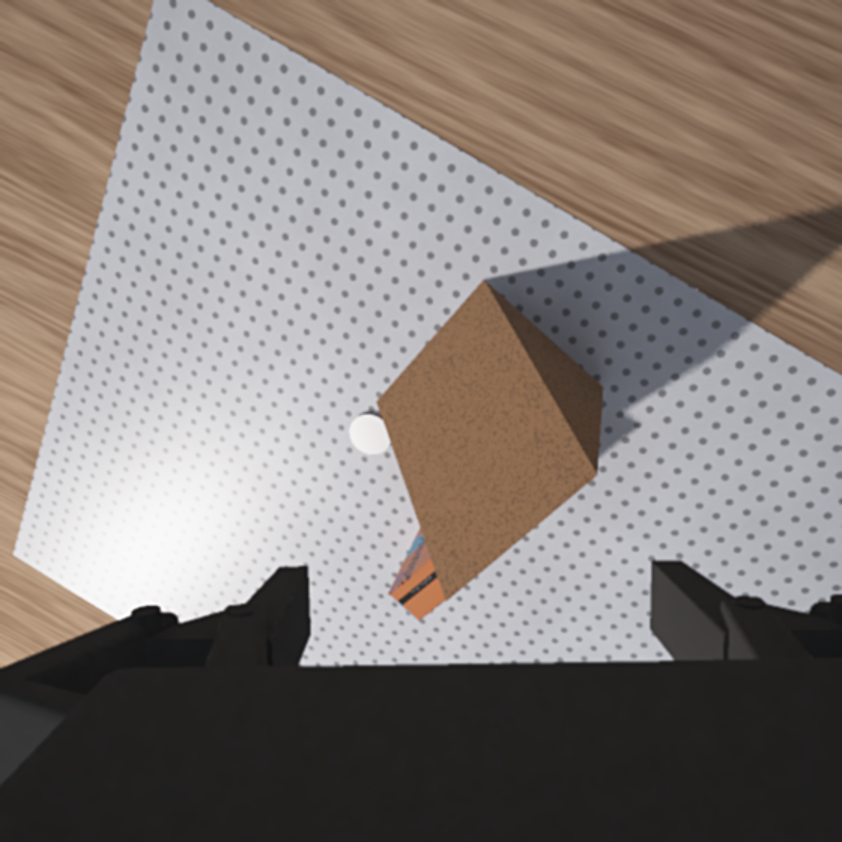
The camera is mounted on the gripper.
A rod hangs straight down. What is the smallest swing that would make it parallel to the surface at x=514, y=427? 40°.
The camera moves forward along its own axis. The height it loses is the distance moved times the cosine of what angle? 28°.
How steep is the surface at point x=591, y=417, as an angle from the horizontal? 90°.
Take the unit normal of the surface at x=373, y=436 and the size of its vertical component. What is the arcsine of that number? 90°.
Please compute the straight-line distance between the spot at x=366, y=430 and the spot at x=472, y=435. 3 in.
